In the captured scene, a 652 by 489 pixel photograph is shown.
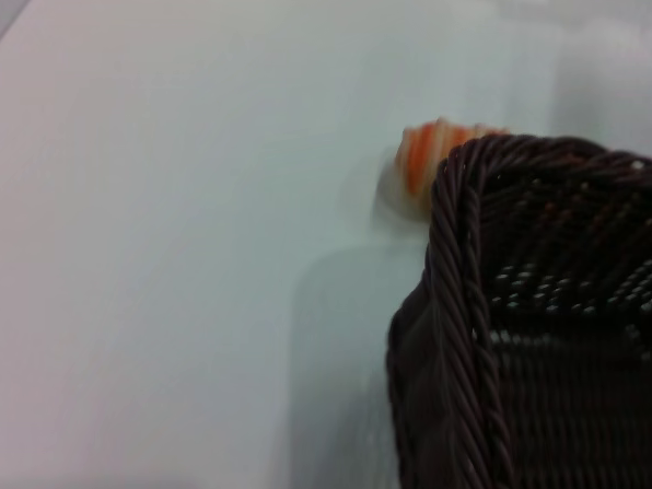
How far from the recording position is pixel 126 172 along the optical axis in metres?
0.450

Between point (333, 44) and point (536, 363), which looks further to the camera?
point (333, 44)

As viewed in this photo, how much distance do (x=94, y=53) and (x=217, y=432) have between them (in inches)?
11.67

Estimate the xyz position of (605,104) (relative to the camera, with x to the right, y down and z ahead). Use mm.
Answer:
(224, -112, 538)

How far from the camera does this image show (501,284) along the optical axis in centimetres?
42.3

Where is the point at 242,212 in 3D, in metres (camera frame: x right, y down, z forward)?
(-0.056, -0.021, 0.445)

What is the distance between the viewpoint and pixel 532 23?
57.2 centimetres

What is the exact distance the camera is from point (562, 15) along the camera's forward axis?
581mm

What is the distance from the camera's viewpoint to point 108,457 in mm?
363

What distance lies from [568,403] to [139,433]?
0.821 feet

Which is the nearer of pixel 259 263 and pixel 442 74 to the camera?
pixel 259 263

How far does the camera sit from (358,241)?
44.6 cm

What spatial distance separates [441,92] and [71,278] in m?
0.302

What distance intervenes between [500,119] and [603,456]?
25.5cm

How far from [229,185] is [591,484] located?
0.945 feet

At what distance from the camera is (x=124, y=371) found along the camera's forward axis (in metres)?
0.386

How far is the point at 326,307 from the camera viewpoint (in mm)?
420

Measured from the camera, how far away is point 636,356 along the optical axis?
0.430m

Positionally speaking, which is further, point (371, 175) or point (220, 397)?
point (371, 175)

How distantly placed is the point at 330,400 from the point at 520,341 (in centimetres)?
12.5

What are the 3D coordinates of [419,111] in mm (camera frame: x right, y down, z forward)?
(71, -102, 508)
